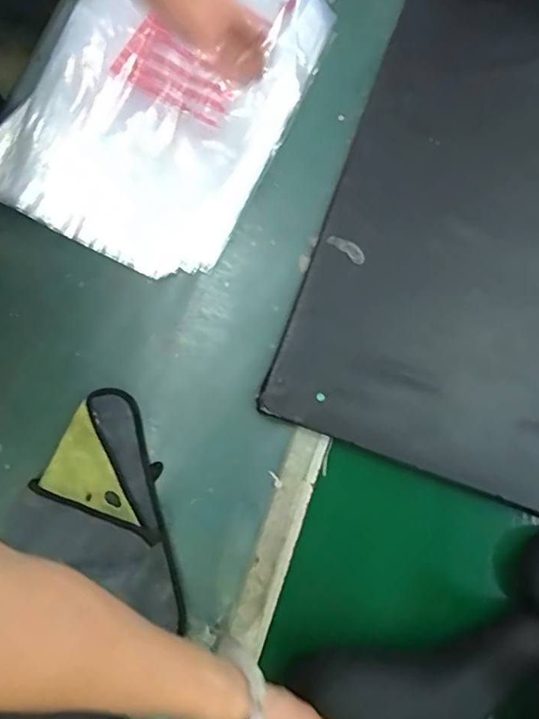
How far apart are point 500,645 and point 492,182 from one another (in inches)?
20.34

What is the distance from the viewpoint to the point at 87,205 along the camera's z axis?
2.075ft

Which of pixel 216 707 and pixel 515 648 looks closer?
pixel 216 707

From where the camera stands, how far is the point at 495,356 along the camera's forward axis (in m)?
0.594

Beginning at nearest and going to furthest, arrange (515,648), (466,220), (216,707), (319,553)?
(216,707), (515,648), (466,220), (319,553)

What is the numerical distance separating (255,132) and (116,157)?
0.177 metres

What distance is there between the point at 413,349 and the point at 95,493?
1.254 ft

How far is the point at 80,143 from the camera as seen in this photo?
644 millimetres

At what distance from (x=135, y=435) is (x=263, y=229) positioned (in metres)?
0.291

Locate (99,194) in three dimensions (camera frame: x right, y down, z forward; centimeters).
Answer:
(-20.9, -20.3, 63.5)

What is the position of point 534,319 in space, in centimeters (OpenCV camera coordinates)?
(30.5, -4.7, 60.7)

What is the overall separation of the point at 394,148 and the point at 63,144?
1.365ft

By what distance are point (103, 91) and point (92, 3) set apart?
11.2cm

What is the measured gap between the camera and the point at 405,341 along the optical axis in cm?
59.8

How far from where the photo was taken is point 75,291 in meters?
0.628

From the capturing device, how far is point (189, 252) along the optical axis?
0.632 m

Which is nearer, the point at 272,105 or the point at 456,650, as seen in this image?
the point at 456,650

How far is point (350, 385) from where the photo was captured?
58.7 cm

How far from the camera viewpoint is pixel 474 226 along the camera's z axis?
25.09 inches

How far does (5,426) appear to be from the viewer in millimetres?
598

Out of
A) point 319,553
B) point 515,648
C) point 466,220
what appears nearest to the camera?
point 515,648

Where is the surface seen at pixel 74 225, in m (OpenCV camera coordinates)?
(-0.237, -0.163, 0.630)

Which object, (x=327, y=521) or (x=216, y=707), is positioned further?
(x=327, y=521)
